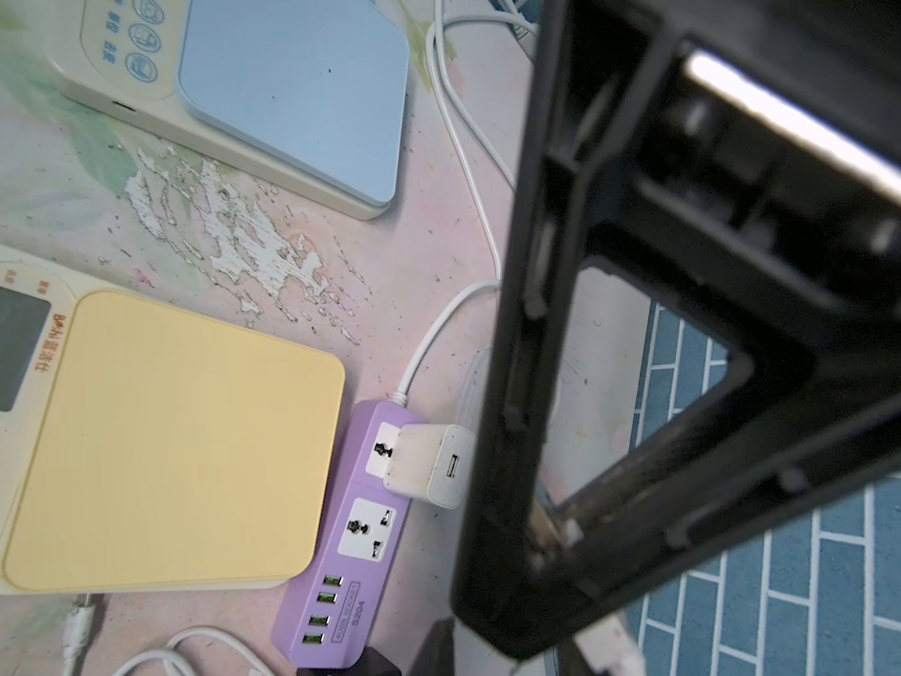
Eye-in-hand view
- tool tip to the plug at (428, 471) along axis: 15.0cm
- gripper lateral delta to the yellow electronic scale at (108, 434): left: 18.2cm
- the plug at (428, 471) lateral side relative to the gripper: left
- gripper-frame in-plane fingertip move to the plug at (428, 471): left: 4.2cm, down: 6.9cm
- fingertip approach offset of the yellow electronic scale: 10.5cm
